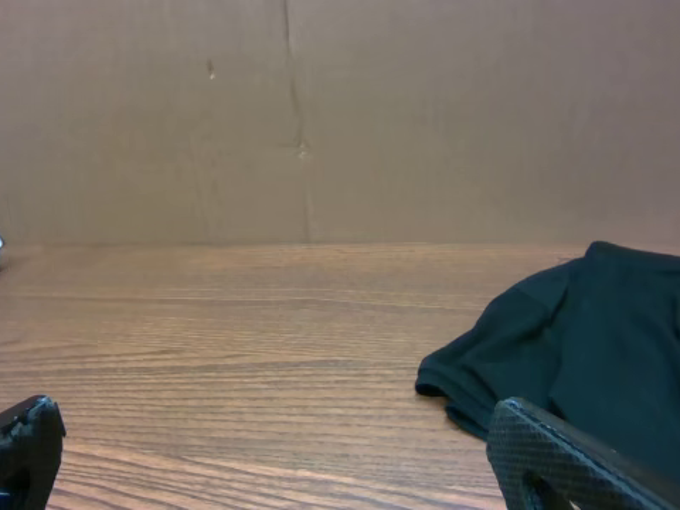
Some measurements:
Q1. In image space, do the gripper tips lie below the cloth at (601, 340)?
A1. Yes.

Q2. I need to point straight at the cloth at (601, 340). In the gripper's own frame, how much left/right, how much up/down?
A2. 271 mm to the right / 154 mm down.

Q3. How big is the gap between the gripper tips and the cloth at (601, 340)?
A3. About 398 mm.

